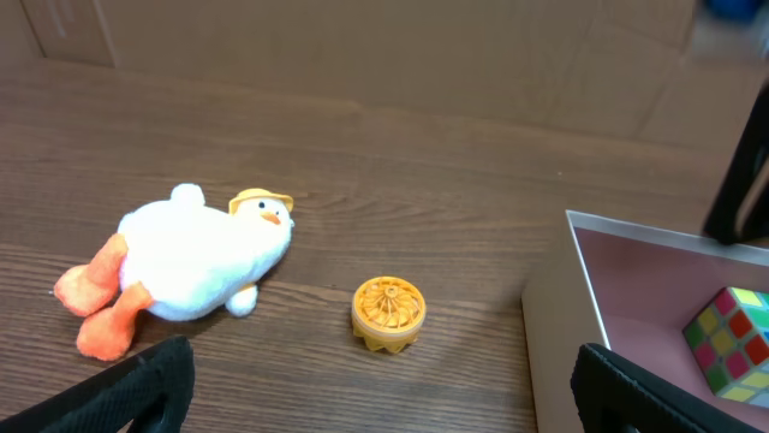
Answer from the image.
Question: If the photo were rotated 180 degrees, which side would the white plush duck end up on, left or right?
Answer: Right

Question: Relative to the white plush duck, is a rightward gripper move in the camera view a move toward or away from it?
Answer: Away from

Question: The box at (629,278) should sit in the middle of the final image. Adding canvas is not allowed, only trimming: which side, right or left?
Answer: Left

